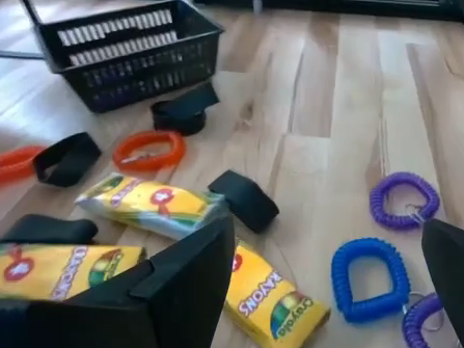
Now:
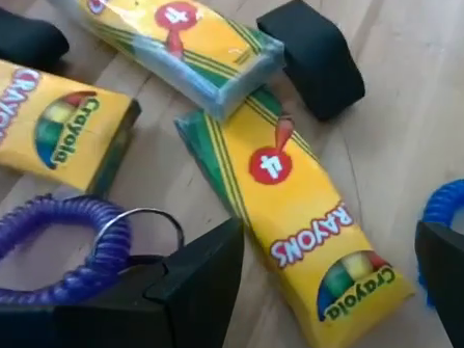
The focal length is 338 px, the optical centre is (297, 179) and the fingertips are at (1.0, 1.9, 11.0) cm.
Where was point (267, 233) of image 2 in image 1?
[234, 299]
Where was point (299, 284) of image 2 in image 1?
[258, 321]
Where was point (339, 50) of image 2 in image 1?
[256, 191]
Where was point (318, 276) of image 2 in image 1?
[268, 313]
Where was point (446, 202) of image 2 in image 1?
[342, 256]
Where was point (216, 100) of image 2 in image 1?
[191, 233]
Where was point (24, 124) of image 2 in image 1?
[82, 276]
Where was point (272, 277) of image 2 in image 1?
[246, 331]
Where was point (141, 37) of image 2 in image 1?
[143, 213]
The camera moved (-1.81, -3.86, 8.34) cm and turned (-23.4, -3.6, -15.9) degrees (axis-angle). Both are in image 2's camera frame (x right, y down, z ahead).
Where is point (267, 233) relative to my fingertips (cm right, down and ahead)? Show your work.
Match in image 1: (234, 299)
Lens distortion: small
With the camera's turn undone = (234, 299) rotated by (23.4, 3.6, 15.9) degrees = (248, 140)
Disparity in y = 140 - 233 = -93 px
Pixels from centre = 140 - 179 = -39 px
Depth = (focal length * move down - pixels from centre * move ahead) / disparity = (338 * (-3.86) - (-39) * 8.34) / (-93) = (-1304.68 - (-325.26)) / (-93) = -979.42 / (-93) = 10.5 cm
Right of the camera = (x - centre x) * depth / focal length = (267 - 297) * 10.5 / 338 = -0.9 cm
Down from the camera = (y - centre y) * depth / focal length = (233 - 179) * 10.5 / 338 = 1.7 cm
Offset = (right, down, depth) - fingertips = (-0.9, 1.7, 10.5) - (1.0, 1.9, 11.0) = (-1.9, -0.2, -0.5) cm
Between the fingers? yes
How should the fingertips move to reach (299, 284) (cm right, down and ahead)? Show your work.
Match in image 1: (258, 321)
Lens distortion: small
With the camera's turn undone = (258, 321) rotated by (23.4, 3.6, 15.9) degrees = (265, 165)
Disparity in y = 165 - 284 = -119 px
Pixels from centre = 165 - 179 = -14 px
Depth = (focal length * move down - pixels from centre * move ahead) / disparity = (338 * (-3.86) - (-14) * 8.34) / (-119) = (-1304.68 - (-116.76)) / (-119) = -1187.92 / (-119) = 10.0 cm
Right of the camera = (x - centre x) * depth / focal length = (299 - 297) * 10.0 / 338 = 0.1 cm
Down from the camera = (y - centre y) * depth / focal length = (284 - 179) * 10.0 / 338 = 3.1 cm
Offset = (right, down, depth) - fingertips = (0.1, 3.1, 10.0) - (1.0, 1.9, 11.0) = (-0.9, 1.2, -1.0) cm
Between the fingers? yes
